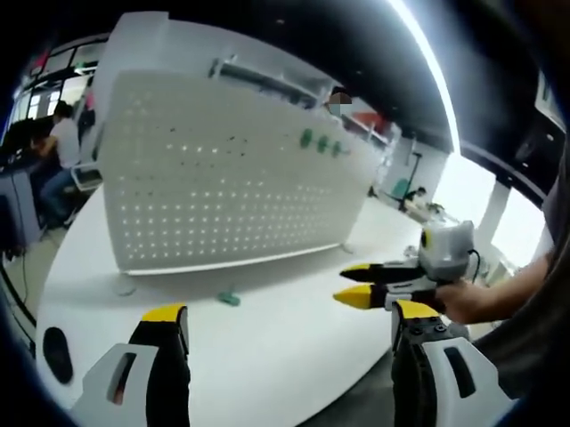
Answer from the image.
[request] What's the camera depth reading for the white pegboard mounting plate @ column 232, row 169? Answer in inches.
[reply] 12.5
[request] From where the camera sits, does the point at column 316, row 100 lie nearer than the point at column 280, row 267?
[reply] No
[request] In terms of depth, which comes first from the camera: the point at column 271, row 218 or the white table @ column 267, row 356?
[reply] white table @ column 267, row 356
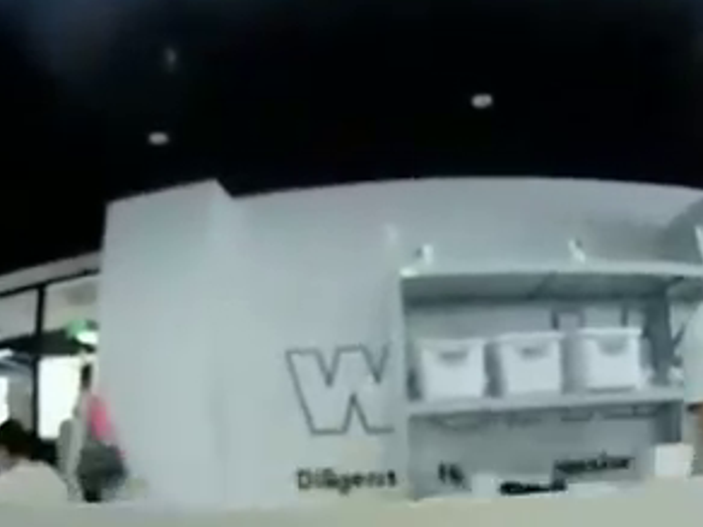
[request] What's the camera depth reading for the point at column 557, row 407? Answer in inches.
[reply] 79.5
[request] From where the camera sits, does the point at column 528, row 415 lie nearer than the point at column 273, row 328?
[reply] Yes
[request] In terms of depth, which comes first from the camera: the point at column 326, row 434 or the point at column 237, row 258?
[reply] point at column 326, row 434
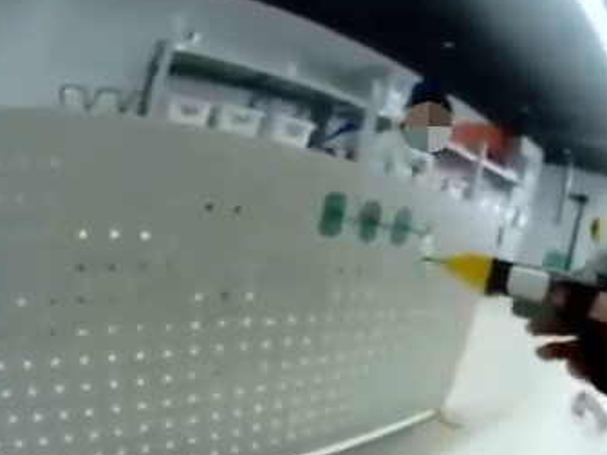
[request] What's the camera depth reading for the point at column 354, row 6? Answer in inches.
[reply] 110.4
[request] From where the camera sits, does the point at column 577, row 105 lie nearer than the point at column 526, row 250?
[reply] Yes
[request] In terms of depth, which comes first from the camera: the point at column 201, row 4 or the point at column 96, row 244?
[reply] point at column 96, row 244
